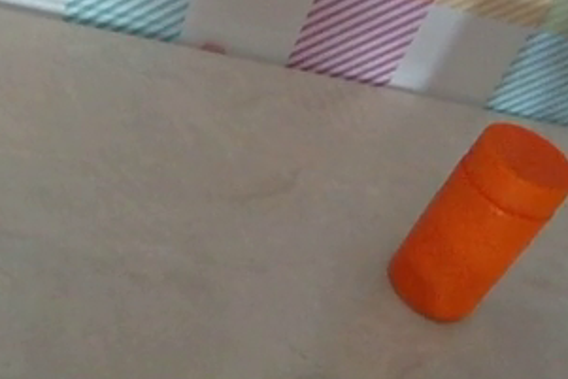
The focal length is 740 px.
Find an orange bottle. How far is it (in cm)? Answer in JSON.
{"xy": [510, 183], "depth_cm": 35.6}
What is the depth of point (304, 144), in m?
0.506
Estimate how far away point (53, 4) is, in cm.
53.8
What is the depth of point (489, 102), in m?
0.615
